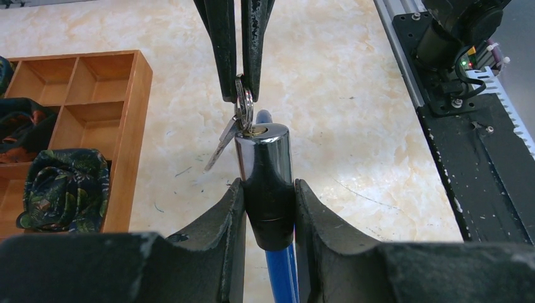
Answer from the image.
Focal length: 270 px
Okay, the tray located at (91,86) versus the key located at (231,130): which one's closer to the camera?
key
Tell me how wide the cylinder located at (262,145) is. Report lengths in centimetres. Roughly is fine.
2
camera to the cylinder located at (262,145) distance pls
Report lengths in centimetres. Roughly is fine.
11
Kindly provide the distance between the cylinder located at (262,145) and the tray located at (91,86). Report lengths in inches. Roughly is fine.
17
